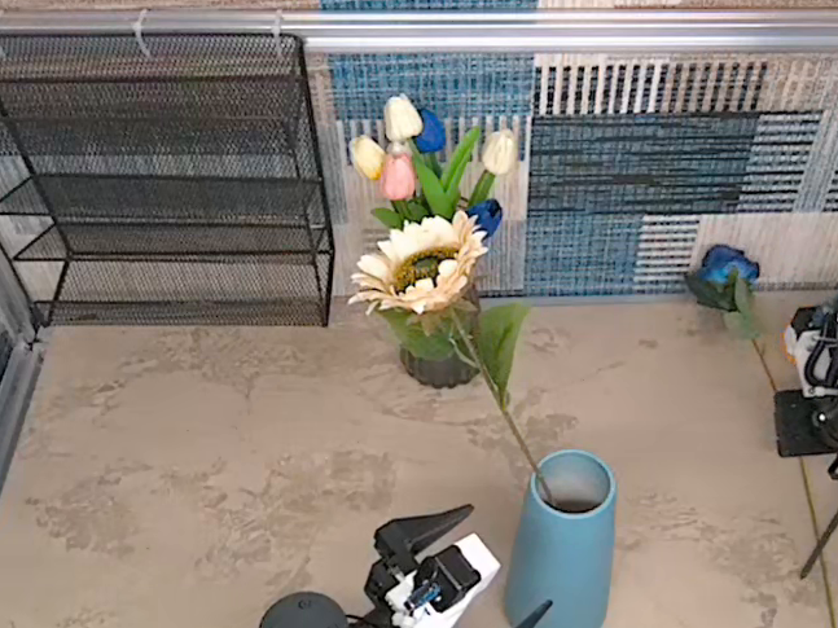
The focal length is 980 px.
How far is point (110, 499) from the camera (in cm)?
105.5
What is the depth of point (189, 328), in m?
1.225
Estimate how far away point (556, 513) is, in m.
0.789
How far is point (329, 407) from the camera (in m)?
1.136
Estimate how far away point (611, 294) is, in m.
1.286
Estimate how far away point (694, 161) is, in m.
1.143
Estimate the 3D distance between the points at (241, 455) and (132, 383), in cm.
18.2
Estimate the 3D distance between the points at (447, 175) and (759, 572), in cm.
50.7
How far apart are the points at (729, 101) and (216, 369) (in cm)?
66.3
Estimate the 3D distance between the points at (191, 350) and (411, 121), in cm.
43.2
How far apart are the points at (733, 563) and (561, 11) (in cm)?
58.5
